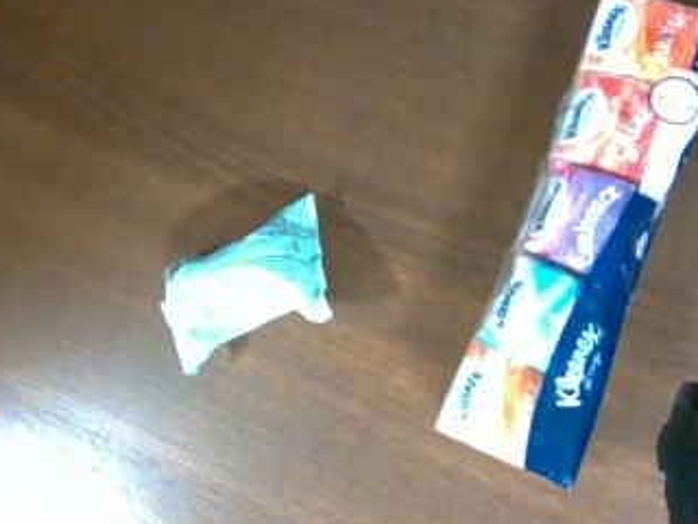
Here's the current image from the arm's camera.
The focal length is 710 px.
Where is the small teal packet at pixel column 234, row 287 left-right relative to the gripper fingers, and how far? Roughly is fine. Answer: Just about 5 cm left.
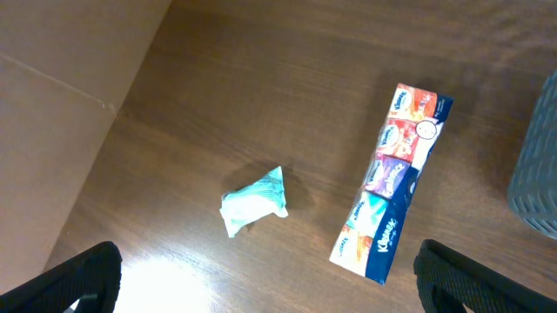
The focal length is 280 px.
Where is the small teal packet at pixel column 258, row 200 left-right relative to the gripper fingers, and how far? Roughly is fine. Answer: Just about 3 cm left.
